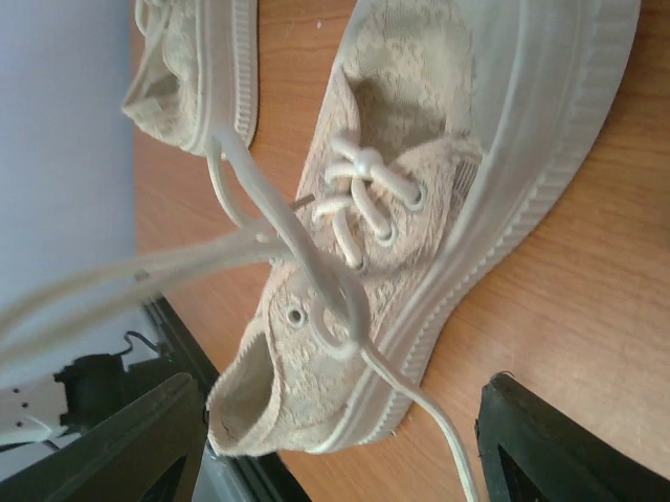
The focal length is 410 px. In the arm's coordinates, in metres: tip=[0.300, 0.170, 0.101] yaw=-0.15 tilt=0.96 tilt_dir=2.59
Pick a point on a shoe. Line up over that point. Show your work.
Shoe: pixel (171, 101)
Spot straight below the gripper: (544, 324)
Offset right in the picture ~ -0.256 m
Offset up in the picture ~ 0.117 m
Picture right, in the arm's axes = (cos(yaw), sin(yaw)) = (cos(-0.15), sin(-0.15)) = (0.989, -0.149)
Picture up, in the arm's axes = (-sin(yaw), cos(yaw)) = (0.149, 0.989)
Move = offset right * picture right + offset up * picture up = -0.256 * (0.989, -0.149) + 0.117 * (0.149, 0.989) = (-0.236, 0.154) m
Target = tip + move = (0.300, 0.170) + (-0.236, 0.154) = (0.064, 0.324) m
Distance to move = sqrt((-0.236)**2 + 0.154**2) = 0.282 m
Lined up before moving (within 0.02 m)? 0.282 >= 0.02, so no
